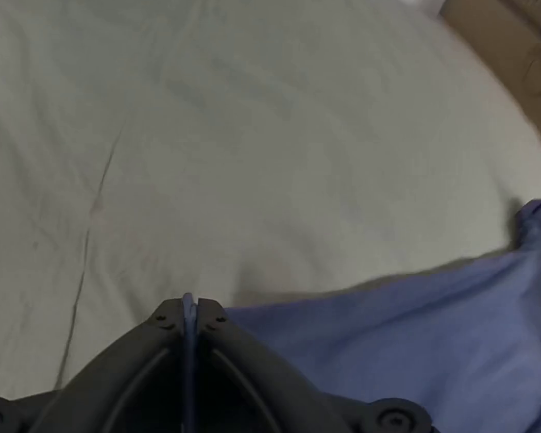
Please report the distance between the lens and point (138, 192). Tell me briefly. Somewhere near 7.3 in.
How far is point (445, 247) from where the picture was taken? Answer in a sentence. I'd estimate 9.7 in.
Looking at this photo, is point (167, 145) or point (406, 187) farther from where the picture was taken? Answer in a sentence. Point (406, 187) is further.
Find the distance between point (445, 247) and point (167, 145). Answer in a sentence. That's roughly 10.2 in.
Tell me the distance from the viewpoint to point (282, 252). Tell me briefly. About 7.8 in.
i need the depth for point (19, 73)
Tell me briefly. Depth: 7.9 in.
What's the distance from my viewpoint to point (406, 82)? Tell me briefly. Estimated at 14.8 in.
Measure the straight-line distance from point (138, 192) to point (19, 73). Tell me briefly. approx 8.3 in
